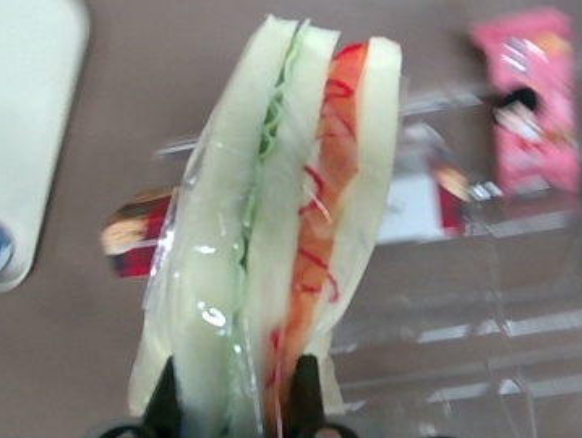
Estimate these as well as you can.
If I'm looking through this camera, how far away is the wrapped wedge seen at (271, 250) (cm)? 15.6 centimetres.
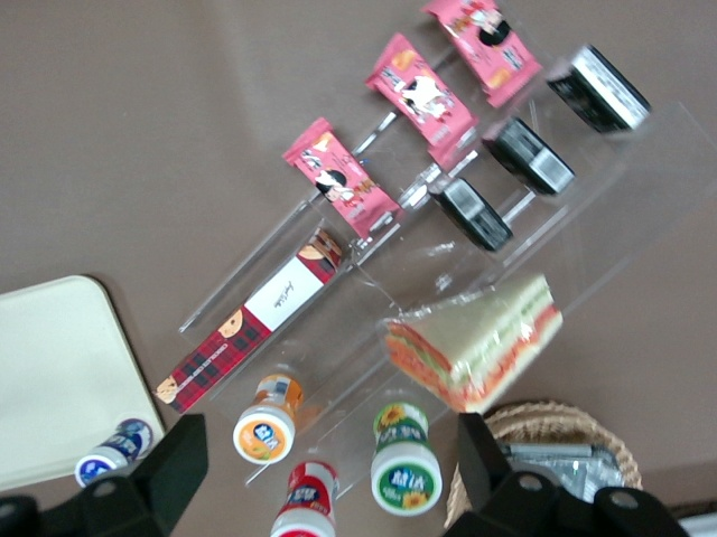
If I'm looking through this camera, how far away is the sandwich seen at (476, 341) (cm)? 29.9 centimetres.
